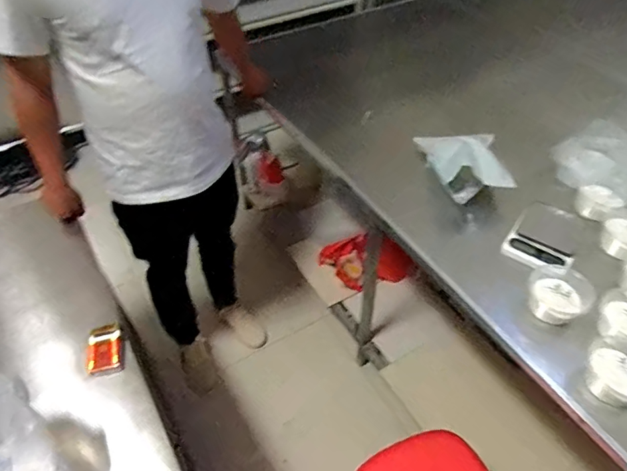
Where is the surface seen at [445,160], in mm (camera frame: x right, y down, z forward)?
(350, -199, 1234)

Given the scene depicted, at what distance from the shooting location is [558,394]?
2.939 feet

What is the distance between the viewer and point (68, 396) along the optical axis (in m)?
0.846

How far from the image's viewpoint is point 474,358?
174.3 centimetres

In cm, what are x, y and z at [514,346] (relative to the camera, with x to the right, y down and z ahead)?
(43.0, 23.6, 99.1)

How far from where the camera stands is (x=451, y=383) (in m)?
1.778

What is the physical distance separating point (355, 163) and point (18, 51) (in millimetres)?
1336

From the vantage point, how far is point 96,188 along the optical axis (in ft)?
3.879

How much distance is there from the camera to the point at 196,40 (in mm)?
1055

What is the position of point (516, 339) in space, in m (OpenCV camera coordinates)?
(0.433, 0.222, 0.992)

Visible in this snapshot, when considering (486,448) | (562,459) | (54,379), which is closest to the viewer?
(54,379)

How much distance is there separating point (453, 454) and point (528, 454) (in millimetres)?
640

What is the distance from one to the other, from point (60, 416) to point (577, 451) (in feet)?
4.807

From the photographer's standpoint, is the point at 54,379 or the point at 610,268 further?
the point at 610,268

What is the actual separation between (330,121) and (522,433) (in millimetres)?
1422

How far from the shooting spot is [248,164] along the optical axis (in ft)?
7.170

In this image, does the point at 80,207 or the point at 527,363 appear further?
the point at 80,207

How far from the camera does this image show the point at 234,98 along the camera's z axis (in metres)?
2.034

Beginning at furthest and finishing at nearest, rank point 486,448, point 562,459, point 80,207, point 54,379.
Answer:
1. point 486,448
2. point 562,459
3. point 80,207
4. point 54,379

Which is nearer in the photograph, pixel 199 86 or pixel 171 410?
pixel 199 86

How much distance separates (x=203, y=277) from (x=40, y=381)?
0.770 meters

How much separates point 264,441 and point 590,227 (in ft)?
4.664

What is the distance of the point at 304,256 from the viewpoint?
76.94 inches
